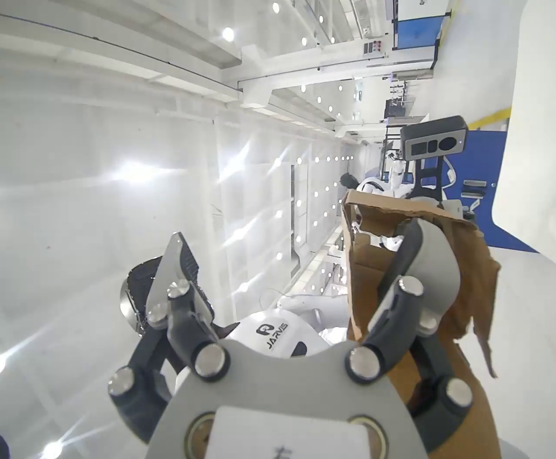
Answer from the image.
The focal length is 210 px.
the point at (153, 326) distance from viewpoint	0.08 m
the point at (237, 260) z distance from camera	4.90 m
the point at (128, 335) depth from viewpoint	3.34 m
the point at (167, 126) depth value	3.56 m
nearest to cam (the point at (80, 367)|the point at (135, 377))	the point at (135, 377)
